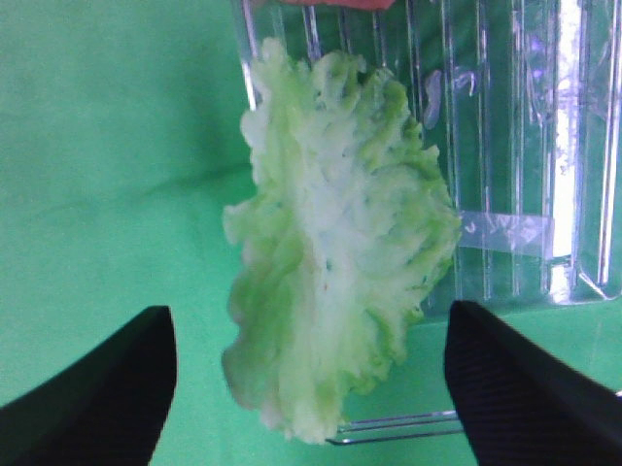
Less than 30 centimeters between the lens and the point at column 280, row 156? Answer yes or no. yes
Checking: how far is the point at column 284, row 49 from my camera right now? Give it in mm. 157 millimeters from the camera.
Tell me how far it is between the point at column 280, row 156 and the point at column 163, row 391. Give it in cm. The distance is about 6.2 centimeters.
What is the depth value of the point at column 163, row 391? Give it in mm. Depth: 111 millimeters.
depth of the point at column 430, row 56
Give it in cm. 16.1 centimeters, roughly.
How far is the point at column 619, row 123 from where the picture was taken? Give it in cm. About 16.8 centimeters from the camera.
